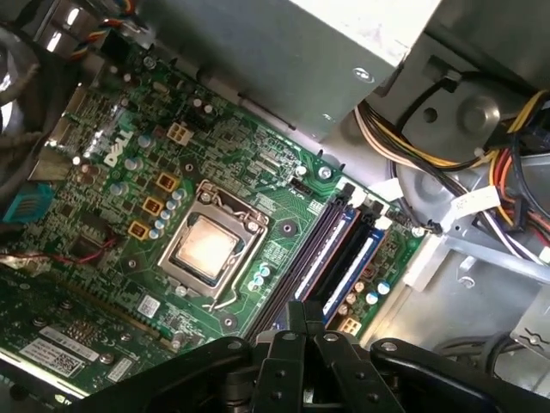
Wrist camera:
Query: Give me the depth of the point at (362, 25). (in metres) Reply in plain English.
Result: The distance between the lens and the point at (362, 25) is 0.076 metres.
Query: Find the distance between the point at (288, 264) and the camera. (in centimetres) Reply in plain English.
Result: In camera coordinates, the point at (288, 264) has a depth of 22.4 centimetres.
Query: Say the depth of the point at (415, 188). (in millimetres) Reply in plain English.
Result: The range from the camera to the point at (415, 188) is 232 millimetres.
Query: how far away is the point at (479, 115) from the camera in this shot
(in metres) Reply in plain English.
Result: In camera coordinates, the point at (479, 115) has a depth of 0.228 metres.
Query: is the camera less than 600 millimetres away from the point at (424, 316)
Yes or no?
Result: Yes.
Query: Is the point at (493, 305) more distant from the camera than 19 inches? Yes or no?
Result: No.
